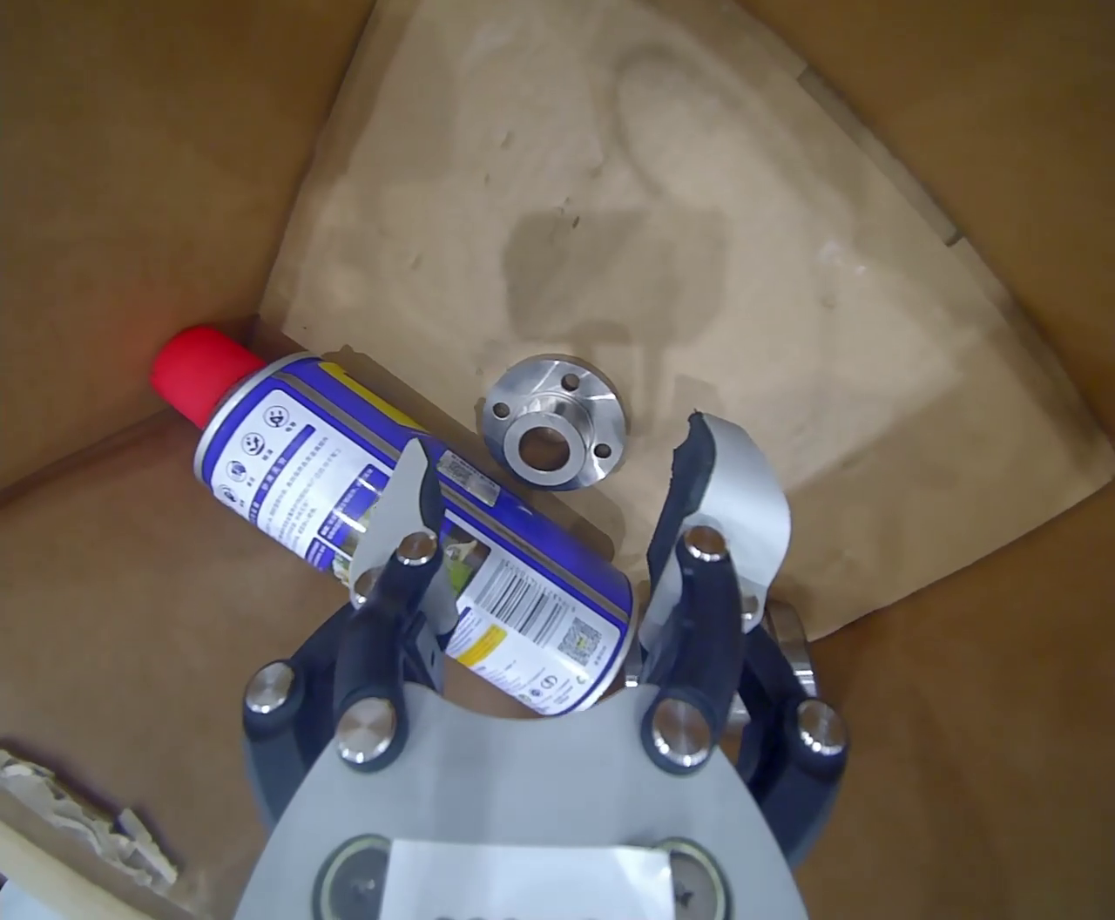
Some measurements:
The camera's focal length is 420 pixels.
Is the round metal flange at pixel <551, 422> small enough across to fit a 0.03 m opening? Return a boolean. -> False
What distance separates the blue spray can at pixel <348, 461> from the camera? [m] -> 0.132
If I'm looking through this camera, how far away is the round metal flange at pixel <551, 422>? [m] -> 0.146
